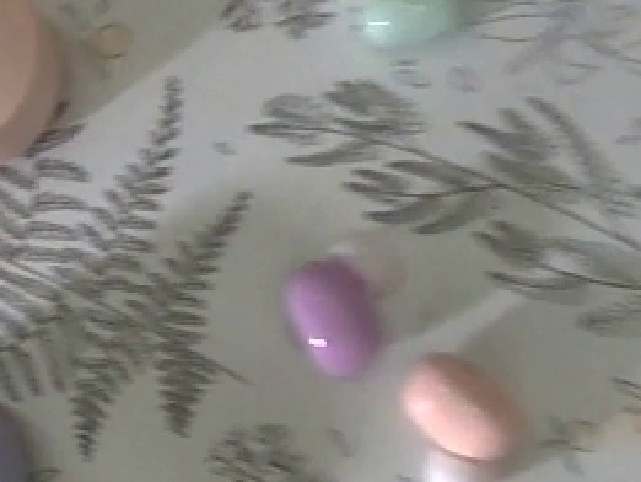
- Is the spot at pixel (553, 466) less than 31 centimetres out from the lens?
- Yes
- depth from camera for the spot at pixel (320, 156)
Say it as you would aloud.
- Nineteen centimetres
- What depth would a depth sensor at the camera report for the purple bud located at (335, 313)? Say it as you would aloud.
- Eighteen centimetres
